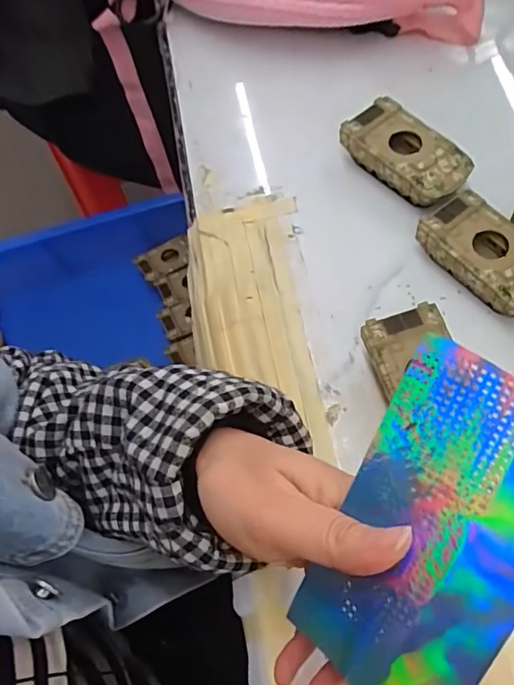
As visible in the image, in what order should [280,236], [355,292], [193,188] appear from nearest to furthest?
[355,292], [280,236], [193,188]

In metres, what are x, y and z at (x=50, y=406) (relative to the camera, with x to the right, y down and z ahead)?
(-0.116, 0.045, 0.320)

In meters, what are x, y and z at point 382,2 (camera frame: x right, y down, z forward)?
(0.112, -0.265, 0.464)

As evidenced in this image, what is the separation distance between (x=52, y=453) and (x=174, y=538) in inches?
4.41

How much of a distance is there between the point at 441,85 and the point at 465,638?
468 millimetres

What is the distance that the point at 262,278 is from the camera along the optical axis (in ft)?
1.222

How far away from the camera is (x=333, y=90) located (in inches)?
18.88

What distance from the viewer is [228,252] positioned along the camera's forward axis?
15.44 inches

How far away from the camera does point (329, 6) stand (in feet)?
1.529

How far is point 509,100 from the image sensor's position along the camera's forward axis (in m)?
0.476

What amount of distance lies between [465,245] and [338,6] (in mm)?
245

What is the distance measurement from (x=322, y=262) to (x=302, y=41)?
226mm

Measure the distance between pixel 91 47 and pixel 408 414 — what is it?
27.68 inches

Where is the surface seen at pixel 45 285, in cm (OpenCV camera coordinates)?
(-27.8, -5.9, 80.1)

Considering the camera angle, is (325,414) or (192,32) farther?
(192,32)

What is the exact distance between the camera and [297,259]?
381mm

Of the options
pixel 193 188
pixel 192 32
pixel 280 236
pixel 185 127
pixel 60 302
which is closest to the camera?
pixel 280 236

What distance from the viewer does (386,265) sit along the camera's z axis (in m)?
0.366

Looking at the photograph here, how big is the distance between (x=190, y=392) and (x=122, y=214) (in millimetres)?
561

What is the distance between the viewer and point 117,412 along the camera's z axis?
26.6cm

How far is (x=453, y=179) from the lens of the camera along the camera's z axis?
371 millimetres

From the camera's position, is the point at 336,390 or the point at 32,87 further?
the point at 32,87
